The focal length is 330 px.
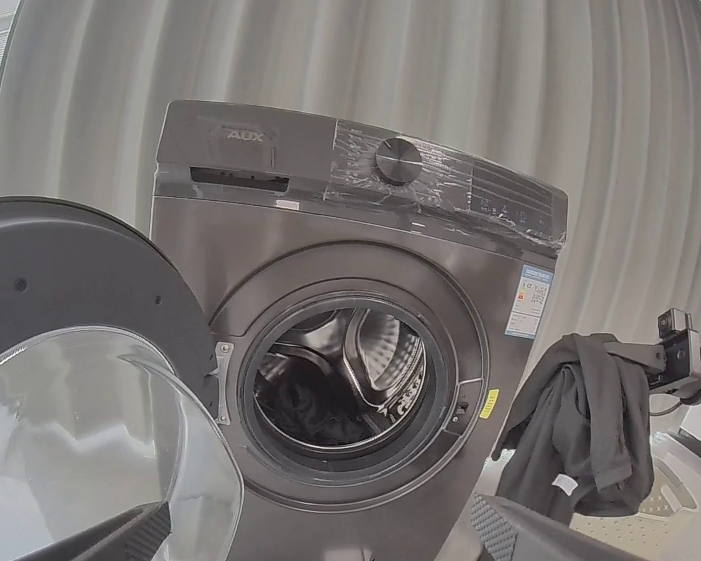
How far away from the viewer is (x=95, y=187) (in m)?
0.663

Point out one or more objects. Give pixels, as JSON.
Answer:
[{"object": "small white tag", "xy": [564, 483]}]

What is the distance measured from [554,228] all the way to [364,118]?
0.595 m

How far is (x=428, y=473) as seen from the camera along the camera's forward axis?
507mm

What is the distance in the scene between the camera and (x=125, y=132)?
65.7 cm

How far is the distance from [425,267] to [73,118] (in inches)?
34.85

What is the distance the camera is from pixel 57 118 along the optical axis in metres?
0.594

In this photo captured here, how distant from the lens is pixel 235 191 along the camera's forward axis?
0.379m

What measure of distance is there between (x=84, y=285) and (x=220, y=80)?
2.369 ft

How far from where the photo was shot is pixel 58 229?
151mm

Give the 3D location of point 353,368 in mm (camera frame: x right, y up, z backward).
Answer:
(8, -208, -756)

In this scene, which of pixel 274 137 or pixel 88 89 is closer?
pixel 274 137

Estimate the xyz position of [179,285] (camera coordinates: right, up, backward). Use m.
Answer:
(-0.162, -0.001, -0.286)

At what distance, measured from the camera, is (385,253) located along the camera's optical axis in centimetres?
43.2

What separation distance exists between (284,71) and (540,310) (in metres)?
0.778

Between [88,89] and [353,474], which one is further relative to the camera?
[88,89]

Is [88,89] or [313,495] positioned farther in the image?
[88,89]

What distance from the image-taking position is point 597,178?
1007mm
